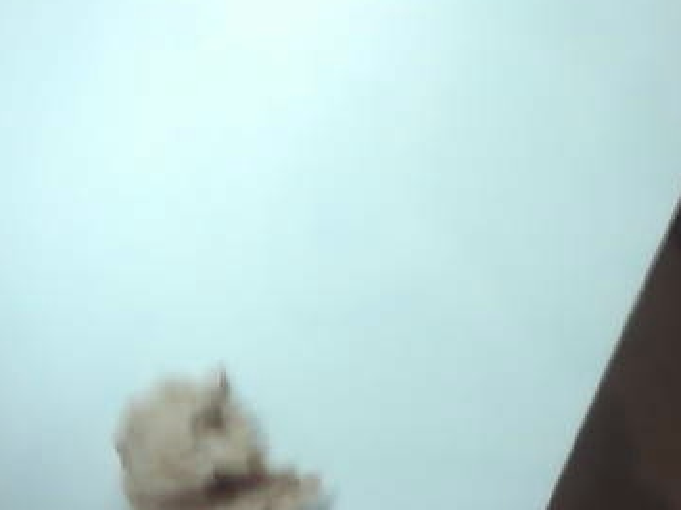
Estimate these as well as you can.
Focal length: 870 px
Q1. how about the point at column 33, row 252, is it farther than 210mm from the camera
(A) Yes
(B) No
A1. A

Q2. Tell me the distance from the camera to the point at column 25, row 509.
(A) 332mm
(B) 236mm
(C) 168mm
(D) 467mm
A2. A

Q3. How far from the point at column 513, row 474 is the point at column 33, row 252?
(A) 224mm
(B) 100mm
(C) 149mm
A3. A

